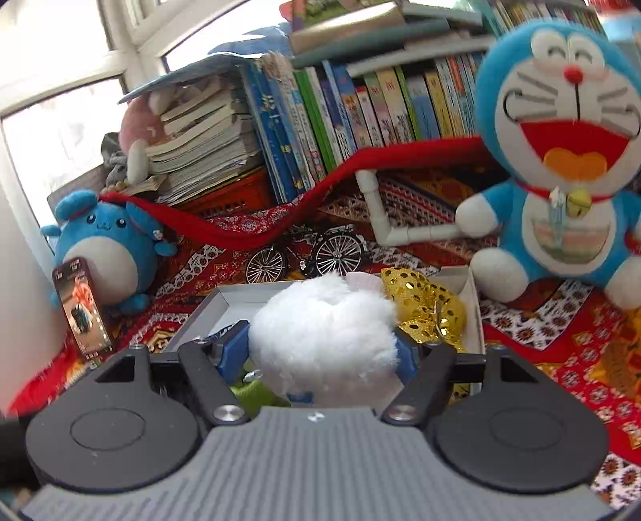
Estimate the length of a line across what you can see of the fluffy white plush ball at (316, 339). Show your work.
Real size ~ 6.1 cm
Edges: (248, 335), (396, 344)
Size in pixels = sqrt((396 - 248)**2 + (344 - 335)**2) = 148 px
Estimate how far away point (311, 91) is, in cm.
35.6
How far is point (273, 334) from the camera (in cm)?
11.8
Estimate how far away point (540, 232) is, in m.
0.199
